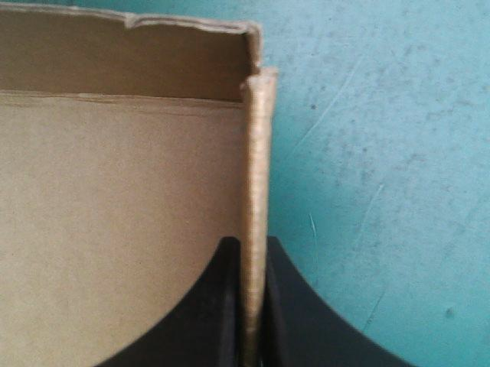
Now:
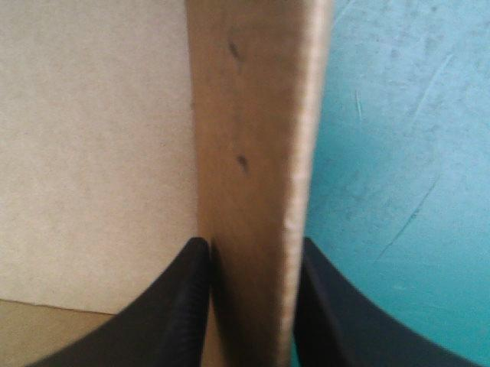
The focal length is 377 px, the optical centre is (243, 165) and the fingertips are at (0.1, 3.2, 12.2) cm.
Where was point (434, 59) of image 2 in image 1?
[370, 188]
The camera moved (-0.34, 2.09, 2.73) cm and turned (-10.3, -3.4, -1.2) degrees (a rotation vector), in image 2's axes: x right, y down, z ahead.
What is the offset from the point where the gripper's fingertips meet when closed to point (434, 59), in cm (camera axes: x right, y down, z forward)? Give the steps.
In image 1: (370, 188)
Lens distortion: small
Corrected for the turn = (370, 188) rotated by (10.3, 3.4, 1.2) degrees = (396, 123)
Parallax in y = 123 − 59 = 64 px
Pixels from centre = 123 − 165 = -42 px
Depth = (focal length × move down − pixels from centre × move ahead) / parallax = (377 × 2.09 − (-42) × 2.73) / 64 = (787.93 − (-114.66)) / 64 = 902.59 / 64 = 14.1 cm
Right of the camera ≈ 7.0 cm
Down from the camera ≈ -3.9 cm
Offset = (right, down, depth) − fingertips = (7.0, -3.9, 14.1) − (0.1, 3.2, 12.2) = (6.9, -7.1, 1.9) cm
Would closing now pinch that exact spot? no
